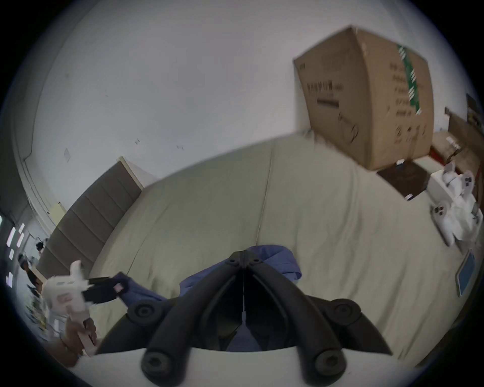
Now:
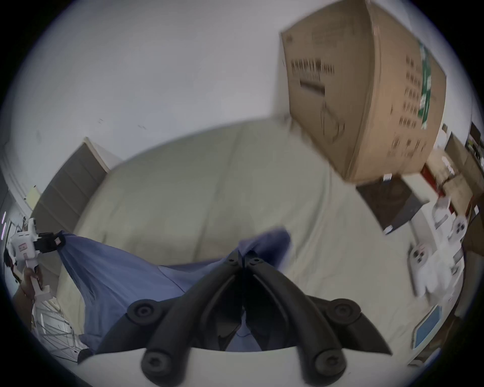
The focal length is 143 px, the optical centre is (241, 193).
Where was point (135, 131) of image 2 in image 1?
[172, 151]
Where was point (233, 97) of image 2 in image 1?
[261, 118]
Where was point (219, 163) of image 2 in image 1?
[262, 171]
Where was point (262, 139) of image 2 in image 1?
[293, 150]
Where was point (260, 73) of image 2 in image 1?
[281, 95]
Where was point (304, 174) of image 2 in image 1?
[334, 171]
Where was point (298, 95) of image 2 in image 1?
[316, 110]
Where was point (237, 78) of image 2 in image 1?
[263, 101]
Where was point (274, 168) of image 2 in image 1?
[310, 169]
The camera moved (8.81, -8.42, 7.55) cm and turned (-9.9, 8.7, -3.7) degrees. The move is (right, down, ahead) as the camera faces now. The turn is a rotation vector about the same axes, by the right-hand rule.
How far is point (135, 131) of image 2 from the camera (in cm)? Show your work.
Same point in image 1: (172, 151)
Lens distortion: too large to triangulate
Depth ≈ 73.6 cm
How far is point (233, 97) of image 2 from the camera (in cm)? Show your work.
Same point in image 1: (261, 118)
Lens distortion: too large to triangulate
Depth ≈ 66.8 cm
